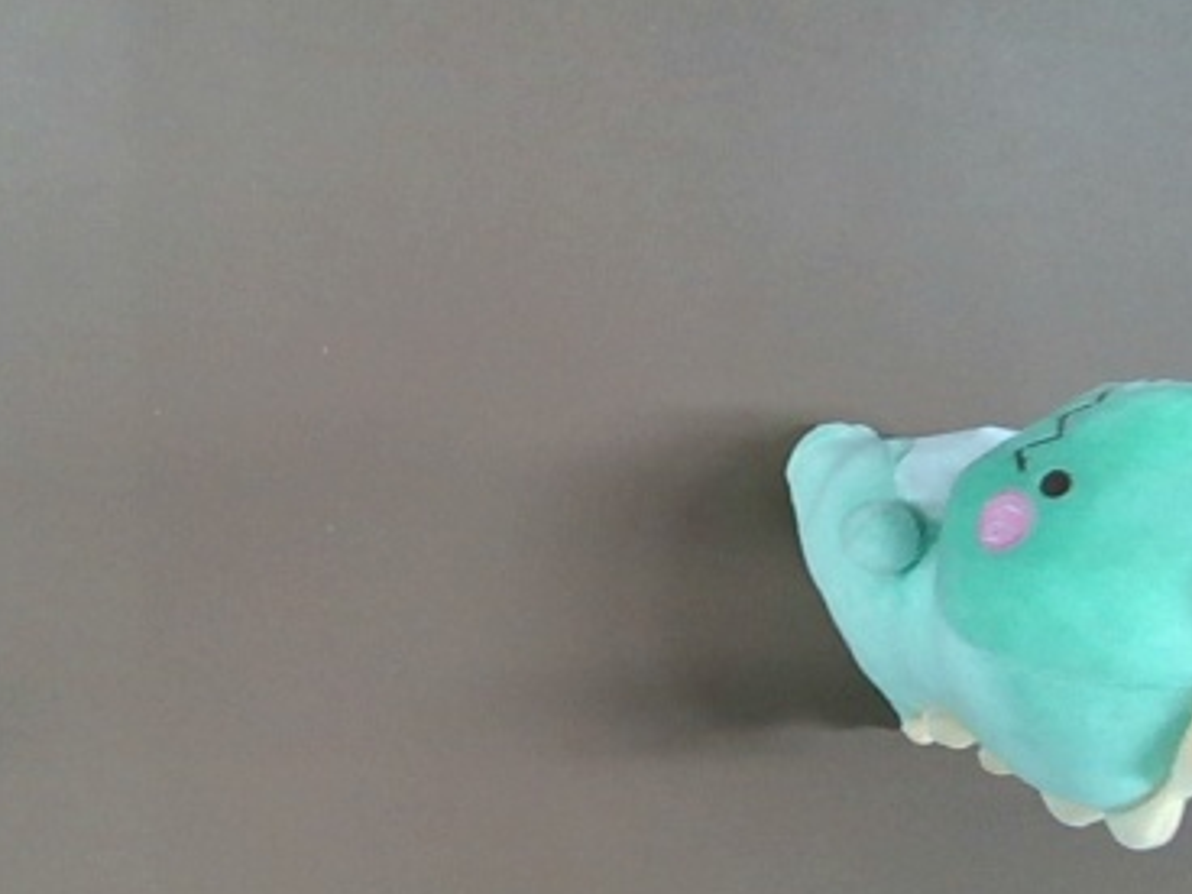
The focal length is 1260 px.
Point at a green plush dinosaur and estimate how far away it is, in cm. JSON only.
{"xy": [1093, 594], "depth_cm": 33.0}
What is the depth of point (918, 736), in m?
0.492
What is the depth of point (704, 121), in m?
0.458
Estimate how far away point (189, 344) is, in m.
0.472
